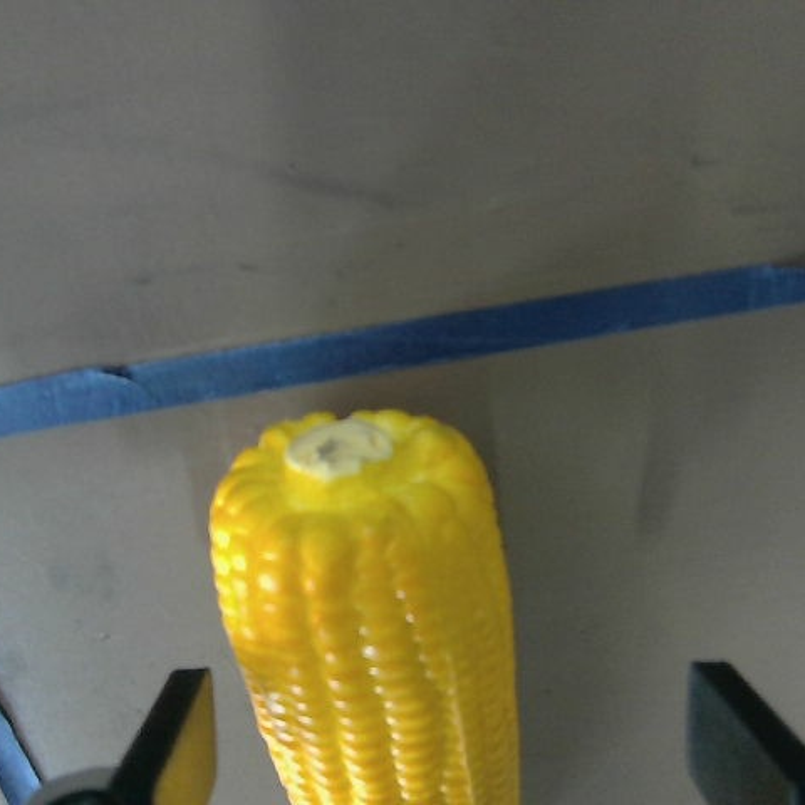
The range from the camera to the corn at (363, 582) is 11.9 centimetres.
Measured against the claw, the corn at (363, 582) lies left.
